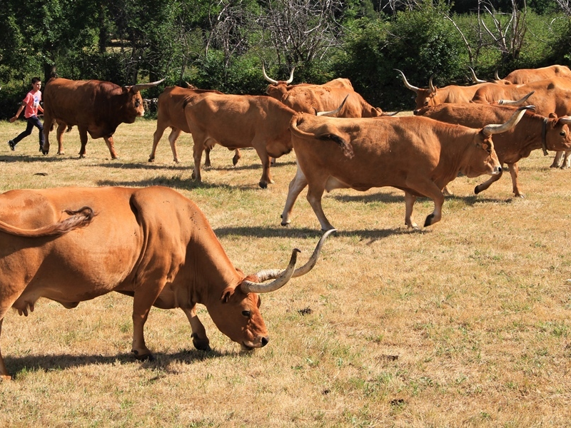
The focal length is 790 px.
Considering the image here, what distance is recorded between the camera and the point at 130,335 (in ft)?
25.2

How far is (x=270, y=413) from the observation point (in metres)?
6.00

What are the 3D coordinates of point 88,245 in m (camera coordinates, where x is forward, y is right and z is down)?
(6.24, -1.55, 0.24)

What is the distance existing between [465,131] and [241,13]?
24.4m

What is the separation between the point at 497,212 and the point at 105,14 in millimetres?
26093

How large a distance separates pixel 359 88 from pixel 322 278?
79.0 feet

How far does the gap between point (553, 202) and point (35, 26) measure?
25.6 metres

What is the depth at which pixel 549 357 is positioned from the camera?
710cm

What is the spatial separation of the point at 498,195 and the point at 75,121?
35.0 feet

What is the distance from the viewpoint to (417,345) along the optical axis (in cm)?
747

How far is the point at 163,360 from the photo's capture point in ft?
22.9

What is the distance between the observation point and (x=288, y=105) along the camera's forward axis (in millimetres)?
19331

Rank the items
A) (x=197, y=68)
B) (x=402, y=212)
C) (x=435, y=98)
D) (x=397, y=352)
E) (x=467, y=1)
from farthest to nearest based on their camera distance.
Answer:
(x=467, y=1), (x=197, y=68), (x=435, y=98), (x=402, y=212), (x=397, y=352)

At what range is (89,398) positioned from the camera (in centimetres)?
617

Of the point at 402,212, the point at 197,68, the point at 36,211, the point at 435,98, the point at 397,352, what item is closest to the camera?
the point at 36,211

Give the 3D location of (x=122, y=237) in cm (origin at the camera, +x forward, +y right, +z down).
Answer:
(644, -133, 19)

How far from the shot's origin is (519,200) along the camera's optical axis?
14053 millimetres

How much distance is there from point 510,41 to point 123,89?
69.2 feet

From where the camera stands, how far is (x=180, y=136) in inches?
992

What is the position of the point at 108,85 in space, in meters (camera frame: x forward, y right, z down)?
(19.98, -4.46, -3.24)

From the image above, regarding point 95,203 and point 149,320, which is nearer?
point 95,203

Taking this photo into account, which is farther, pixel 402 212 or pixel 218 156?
pixel 218 156

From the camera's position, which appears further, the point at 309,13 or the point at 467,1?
the point at 467,1
